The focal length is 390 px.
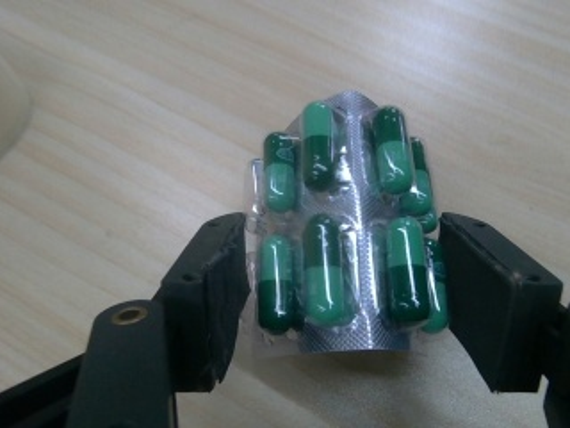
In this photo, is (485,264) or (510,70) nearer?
(485,264)

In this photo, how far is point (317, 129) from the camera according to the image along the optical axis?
0.092m

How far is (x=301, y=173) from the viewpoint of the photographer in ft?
0.304

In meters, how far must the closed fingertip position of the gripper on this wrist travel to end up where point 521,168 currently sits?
0.079

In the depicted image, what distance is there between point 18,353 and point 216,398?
0.058 m

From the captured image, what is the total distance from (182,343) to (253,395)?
1.84 inches

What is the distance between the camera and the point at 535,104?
0.487 feet

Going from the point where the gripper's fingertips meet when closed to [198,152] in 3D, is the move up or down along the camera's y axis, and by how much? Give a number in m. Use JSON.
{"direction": "up", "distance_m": 0.031}

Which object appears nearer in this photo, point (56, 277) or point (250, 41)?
point (56, 277)

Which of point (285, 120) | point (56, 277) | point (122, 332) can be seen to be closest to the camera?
point (122, 332)

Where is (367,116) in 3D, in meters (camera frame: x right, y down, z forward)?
(0.021, -0.024, 0.095)

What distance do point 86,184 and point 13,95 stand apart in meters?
0.041

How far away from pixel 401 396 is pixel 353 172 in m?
0.065

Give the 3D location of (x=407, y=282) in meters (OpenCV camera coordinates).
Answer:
(0.025, 0.014, 0.077)

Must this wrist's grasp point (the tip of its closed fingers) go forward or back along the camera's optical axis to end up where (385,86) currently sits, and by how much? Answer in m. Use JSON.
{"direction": "forward", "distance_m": 0.041}

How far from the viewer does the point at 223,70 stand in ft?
0.514

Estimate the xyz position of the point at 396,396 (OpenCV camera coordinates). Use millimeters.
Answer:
(31, 51, 106)

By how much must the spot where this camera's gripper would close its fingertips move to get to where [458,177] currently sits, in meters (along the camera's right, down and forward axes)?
(0.047, -0.022, 0.023)

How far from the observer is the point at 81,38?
6.49 inches

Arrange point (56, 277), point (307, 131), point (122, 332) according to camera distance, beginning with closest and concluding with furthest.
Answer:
point (122, 332) → point (307, 131) → point (56, 277)

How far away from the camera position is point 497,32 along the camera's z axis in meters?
0.166

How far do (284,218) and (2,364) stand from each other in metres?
0.091

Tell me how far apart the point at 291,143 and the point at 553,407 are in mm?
75

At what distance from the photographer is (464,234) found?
82 mm

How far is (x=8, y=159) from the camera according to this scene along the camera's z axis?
0.459 ft

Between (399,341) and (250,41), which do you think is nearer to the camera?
(399,341)

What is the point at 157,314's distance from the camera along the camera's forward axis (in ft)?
0.212
